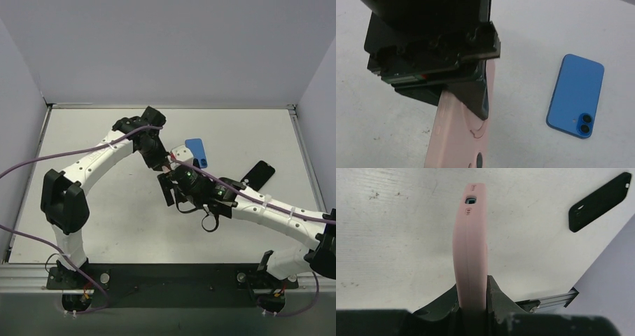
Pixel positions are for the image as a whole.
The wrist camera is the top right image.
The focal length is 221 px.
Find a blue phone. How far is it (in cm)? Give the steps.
Position in the image: (575, 95)
Edges: (554, 90), (597, 102)
Apparent size = √((597 - 554)² + (102 - 90)²) = 45 px
True size ≈ 6.7 cm
Depth = focal length × true size / apparent size = 221 × 6.7 / 45 = 32.9 cm
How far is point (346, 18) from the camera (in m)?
0.36
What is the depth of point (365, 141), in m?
0.32
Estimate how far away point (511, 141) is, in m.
0.32
